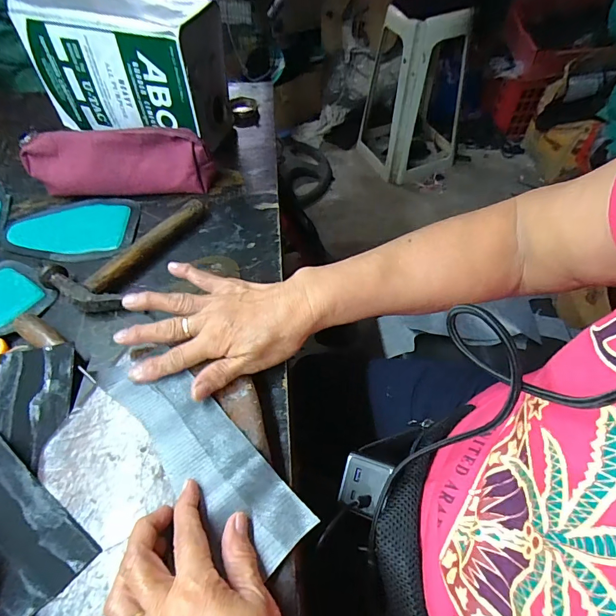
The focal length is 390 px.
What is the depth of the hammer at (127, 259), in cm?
44.9
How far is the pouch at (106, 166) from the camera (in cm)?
49.4
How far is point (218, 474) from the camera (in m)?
0.304
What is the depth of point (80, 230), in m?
0.483
